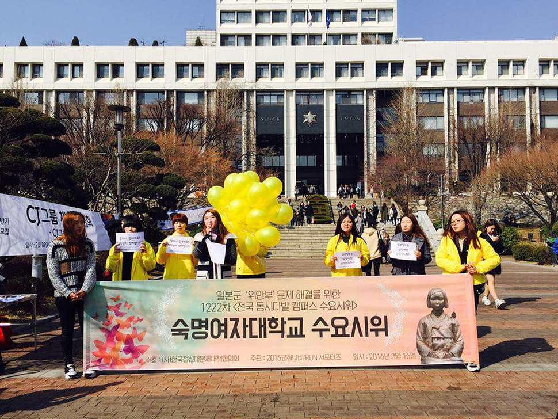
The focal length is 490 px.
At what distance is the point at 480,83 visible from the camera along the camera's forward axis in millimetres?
59688

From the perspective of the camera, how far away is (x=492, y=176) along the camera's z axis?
38312 millimetres

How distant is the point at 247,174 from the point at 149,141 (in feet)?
61.6

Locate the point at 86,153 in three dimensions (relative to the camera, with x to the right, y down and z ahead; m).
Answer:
(-11.33, -3.27, 29.00)

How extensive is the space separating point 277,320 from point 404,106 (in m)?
52.4

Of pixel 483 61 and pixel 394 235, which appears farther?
pixel 483 61

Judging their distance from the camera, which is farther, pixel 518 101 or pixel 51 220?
pixel 518 101

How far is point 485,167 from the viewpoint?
4747cm

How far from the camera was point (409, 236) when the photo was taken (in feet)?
24.7

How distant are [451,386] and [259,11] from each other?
7397cm

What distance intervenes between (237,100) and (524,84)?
34.5m

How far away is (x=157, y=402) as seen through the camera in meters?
5.18

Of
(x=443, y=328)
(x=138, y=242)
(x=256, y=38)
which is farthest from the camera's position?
(x=256, y=38)

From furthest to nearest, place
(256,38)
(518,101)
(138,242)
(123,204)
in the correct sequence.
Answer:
(256,38) > (518,101) > (123,204) > (138,242)

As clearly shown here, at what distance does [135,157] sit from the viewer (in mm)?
25062

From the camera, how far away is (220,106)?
53.0 meters

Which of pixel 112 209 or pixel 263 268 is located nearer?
pixel 263 268

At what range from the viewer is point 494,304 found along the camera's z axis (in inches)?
454

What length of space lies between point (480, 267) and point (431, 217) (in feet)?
122

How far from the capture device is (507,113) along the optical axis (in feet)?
177

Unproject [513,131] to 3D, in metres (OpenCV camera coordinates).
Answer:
(24.52, -8.13, 51.41)

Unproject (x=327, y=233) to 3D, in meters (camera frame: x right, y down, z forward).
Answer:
(3.52, 1.75, 36.16)

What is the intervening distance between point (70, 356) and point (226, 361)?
1.93m
